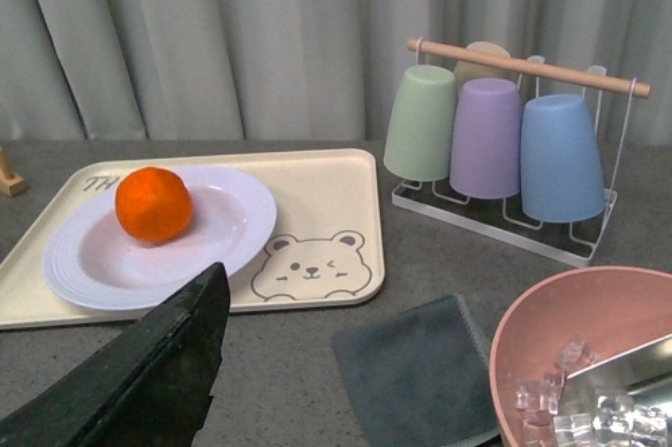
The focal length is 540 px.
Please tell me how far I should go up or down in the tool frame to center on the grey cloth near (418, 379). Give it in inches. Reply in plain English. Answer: Roughly 11.4 inches down.
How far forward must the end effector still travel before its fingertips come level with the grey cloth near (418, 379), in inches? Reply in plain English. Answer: The grey cloth near (418, 379) is 7.8 inches ahead.
